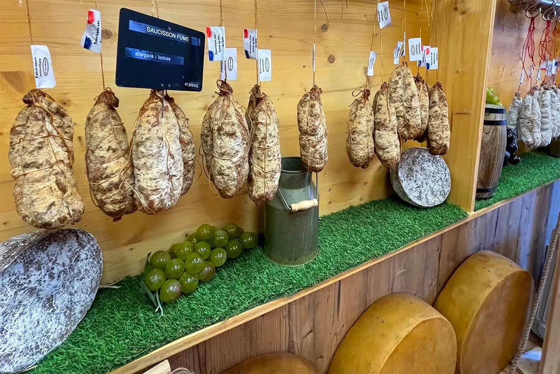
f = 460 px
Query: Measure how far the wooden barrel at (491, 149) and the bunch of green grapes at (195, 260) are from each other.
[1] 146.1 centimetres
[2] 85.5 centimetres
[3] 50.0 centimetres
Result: 2
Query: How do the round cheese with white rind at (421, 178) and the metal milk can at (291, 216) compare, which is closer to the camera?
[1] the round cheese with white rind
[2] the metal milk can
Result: 2
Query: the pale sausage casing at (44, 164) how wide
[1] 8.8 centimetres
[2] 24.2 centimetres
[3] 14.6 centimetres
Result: 1
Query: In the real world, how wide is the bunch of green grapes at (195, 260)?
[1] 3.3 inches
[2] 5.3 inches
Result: 1
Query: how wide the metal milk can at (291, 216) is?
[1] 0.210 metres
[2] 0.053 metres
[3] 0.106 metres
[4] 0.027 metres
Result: 3
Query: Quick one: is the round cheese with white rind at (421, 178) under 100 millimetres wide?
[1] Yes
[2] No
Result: 2
